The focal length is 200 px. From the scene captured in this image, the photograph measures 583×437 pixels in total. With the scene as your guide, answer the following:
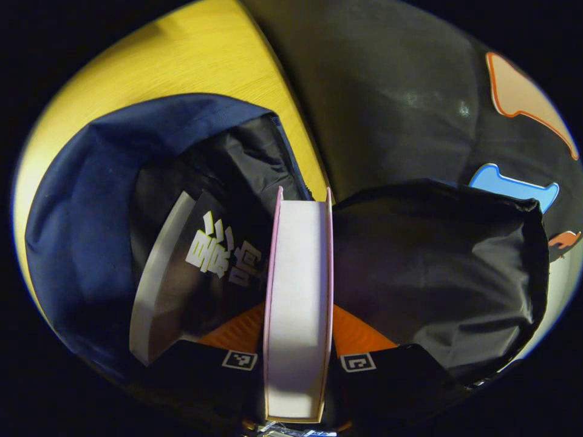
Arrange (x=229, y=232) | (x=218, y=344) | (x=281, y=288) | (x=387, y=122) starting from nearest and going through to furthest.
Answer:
1. (x=218, y=344)
2. (x=281, y=288)
3. (x=229, y=232)
4. (x=387, y=122)

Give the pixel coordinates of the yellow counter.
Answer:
(197, 54)

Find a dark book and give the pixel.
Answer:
[190, 267]

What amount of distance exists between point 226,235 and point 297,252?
0.066 meters

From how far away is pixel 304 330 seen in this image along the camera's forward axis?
0.295 feet

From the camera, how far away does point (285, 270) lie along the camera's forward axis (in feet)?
0.370

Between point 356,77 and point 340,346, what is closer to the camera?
point 340,346

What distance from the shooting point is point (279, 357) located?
8.0 cm

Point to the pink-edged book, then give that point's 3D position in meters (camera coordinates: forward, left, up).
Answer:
(298, 303), at (0.100, -0.004, -0.055)

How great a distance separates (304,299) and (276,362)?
0.046 meters

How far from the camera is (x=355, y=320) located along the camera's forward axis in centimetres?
10.2

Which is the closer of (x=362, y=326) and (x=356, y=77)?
(x=362, y=326)

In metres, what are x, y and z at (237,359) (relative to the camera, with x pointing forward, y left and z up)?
(0.061, 0.025, -0.069)

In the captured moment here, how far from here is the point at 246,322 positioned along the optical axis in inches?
4.05

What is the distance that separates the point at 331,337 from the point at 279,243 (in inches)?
2.85

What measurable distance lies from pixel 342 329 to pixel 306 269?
1.89 inches

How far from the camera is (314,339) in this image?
0.086m

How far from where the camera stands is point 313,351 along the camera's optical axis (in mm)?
81

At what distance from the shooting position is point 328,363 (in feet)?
0.238

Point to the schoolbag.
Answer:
[87,200]

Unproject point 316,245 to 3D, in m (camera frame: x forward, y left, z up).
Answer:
(0.120, -0.016, -0.019)
